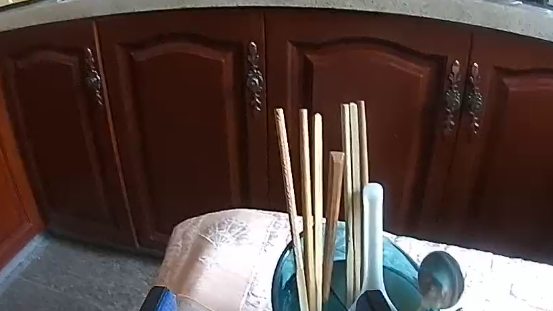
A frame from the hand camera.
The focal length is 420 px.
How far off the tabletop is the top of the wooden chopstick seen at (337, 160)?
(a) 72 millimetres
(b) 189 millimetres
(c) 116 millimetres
(b)
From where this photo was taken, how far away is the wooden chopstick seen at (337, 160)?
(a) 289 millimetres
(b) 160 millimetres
(a)
